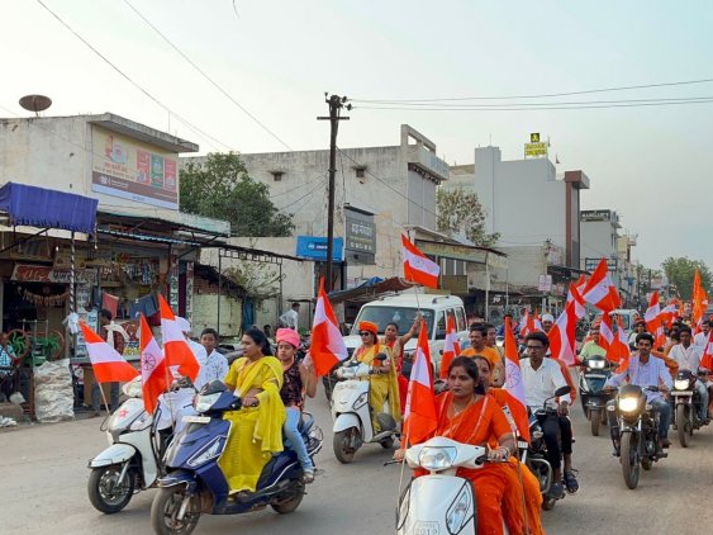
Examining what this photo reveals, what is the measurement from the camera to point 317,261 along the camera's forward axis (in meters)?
32.4

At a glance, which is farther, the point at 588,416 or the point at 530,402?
the point at 588,416

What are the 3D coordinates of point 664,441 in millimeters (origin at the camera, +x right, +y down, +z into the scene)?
(3492, 1976, 9179)

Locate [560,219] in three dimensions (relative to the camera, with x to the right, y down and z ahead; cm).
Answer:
(1953, -455, 7755)

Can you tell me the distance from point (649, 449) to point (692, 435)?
129 inches

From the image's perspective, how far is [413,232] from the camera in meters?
41.0

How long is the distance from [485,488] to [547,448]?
2.64m

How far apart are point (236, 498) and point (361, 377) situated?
407cm

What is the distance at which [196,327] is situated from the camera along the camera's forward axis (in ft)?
81.7

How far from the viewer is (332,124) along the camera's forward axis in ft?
85.1

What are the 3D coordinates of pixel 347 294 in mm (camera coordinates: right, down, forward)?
(-278, 858, 25565)

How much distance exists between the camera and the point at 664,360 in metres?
9.29

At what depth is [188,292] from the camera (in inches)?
923

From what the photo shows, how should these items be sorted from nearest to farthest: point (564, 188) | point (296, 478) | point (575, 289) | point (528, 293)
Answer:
point (296, 478) < point (575, 289) < point (528, 293) < point (564, 188)

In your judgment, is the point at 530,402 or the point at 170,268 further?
the point at 170,268

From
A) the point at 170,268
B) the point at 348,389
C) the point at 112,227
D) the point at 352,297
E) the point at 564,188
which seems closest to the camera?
the point at 348,389

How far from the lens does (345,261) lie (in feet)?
112

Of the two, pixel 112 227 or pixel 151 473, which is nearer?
pixel 151 473

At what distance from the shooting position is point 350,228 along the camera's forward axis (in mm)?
35784

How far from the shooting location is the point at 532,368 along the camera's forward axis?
7.72 m

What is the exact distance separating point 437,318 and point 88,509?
10.4 meters

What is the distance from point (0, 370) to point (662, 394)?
34.1 feet

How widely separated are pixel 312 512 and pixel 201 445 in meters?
1.59
